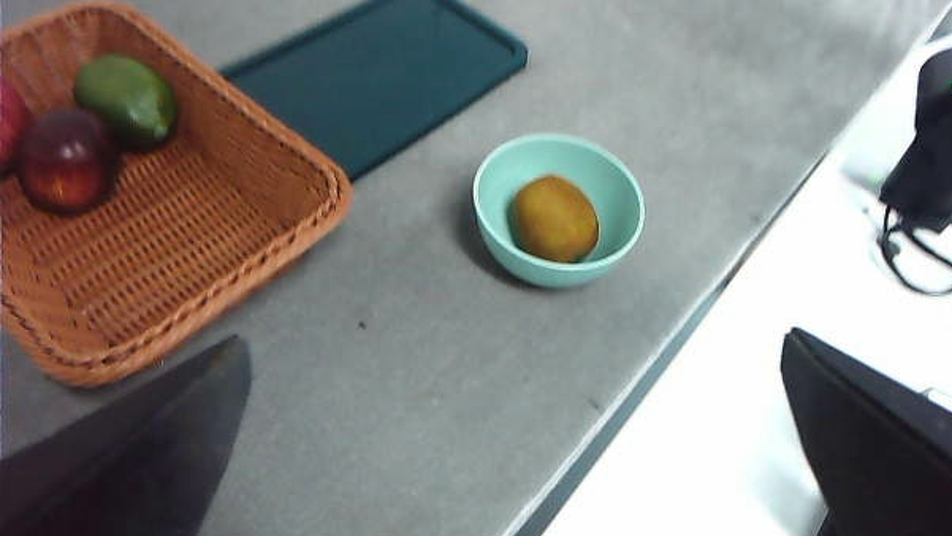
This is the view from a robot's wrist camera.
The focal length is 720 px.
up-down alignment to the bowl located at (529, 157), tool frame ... down 10.4 centimetres
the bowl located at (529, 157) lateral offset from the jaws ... right 0.7 centimetres
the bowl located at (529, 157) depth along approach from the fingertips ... 40.7 centimetres
